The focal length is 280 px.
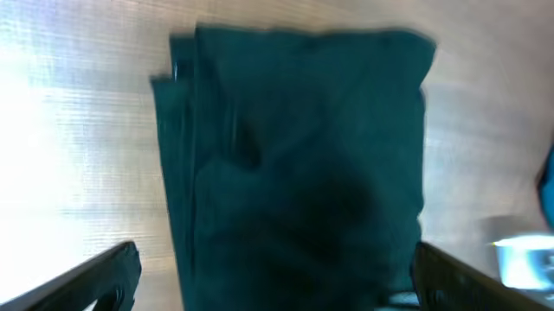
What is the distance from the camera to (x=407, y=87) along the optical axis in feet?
1.013

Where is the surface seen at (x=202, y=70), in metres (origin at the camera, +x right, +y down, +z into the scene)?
(-0.059, -0.068, 0.221)

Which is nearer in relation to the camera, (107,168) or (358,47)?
(107,168)

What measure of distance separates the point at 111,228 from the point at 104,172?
0.142ft

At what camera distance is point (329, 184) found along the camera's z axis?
11.18 inches

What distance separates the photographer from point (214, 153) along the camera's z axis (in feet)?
0.767

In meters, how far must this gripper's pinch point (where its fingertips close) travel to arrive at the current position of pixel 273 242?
0.178

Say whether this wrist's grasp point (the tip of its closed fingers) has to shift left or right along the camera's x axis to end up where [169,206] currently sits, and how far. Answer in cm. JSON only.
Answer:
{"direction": "left", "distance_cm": 8.6}

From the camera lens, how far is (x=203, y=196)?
234 mm

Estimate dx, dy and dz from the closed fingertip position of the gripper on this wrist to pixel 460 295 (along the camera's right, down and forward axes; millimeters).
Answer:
(47, 2, -25)

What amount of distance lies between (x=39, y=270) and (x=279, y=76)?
23.2 cm

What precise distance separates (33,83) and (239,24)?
14.9cm

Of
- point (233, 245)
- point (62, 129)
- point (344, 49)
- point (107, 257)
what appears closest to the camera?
point (107, 257)

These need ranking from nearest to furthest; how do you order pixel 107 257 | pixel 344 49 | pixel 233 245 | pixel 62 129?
1. pixel 107 257
2. pixel 62 129
3. pixel 233 245
4. pixel 344 49

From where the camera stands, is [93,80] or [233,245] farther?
[233,245]

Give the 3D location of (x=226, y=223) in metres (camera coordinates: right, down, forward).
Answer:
(-0.045, 0.059, 0.245)

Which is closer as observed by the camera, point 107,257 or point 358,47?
point 107,257

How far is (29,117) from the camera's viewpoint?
182mm

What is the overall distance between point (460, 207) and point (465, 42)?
0.708ft

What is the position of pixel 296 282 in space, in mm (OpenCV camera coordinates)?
(19, 127, 282)

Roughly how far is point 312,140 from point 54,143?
0.202 metres

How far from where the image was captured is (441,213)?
36.7 cm

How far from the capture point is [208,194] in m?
0.235

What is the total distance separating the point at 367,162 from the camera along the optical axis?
0.299 metres

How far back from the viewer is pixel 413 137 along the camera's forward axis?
0.323 meters

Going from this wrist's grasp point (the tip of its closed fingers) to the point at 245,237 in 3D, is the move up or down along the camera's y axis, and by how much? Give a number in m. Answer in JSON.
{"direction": "down", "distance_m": 0.040}

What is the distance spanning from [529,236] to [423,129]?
0.337 meters
